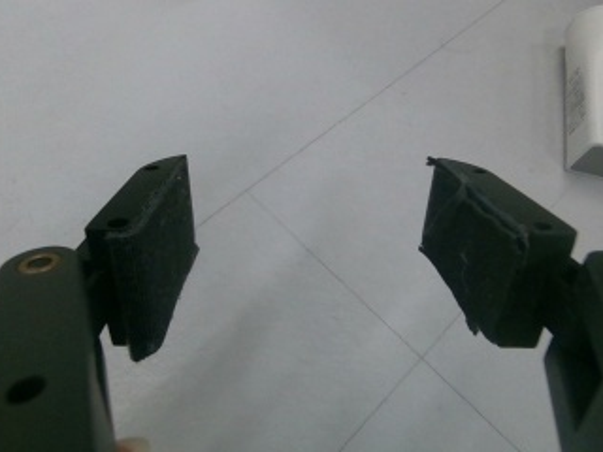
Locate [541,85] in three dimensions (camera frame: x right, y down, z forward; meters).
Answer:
(0.120, -0.070, 0.209)

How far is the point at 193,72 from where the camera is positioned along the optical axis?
0.202m

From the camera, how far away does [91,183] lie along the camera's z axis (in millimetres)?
168

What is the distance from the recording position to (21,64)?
0.199 metres

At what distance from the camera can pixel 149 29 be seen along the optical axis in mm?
216

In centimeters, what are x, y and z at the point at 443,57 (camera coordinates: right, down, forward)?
(7.4, -8.8, 21.6)

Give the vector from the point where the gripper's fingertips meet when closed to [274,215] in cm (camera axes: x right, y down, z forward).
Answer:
(-1.1, 0.0, 5.8)

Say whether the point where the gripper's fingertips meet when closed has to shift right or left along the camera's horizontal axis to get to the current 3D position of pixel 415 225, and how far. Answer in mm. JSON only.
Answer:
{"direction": "right", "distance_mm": 46}

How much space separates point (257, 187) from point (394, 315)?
0.075 metres

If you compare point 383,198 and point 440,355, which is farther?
point 383,198

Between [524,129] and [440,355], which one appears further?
[524,129]

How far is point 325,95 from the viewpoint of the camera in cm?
19.9

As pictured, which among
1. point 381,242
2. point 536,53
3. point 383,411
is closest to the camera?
point 383,411

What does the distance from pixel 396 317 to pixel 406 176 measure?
6.3cm

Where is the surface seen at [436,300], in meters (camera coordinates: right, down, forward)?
(0.049, 0.027, 0.152)

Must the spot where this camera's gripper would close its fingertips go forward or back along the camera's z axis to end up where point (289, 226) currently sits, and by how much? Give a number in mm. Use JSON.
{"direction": "forward", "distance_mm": 56}

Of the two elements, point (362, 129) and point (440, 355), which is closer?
point (440, 355)

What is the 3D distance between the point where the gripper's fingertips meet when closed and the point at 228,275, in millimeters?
57

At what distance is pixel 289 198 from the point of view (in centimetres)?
17.0

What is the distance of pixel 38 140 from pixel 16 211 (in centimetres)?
3.7

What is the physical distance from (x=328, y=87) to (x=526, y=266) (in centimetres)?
14.8

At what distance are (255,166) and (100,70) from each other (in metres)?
0.099

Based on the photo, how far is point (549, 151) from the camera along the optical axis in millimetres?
189

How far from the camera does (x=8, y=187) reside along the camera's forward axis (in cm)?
16.4

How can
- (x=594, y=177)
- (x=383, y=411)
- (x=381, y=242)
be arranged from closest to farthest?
(x=383, y=411) < (x=381, y=242) < (x=594, y=177)

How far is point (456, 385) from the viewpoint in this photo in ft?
0.455

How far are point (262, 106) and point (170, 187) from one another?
0.360 ft
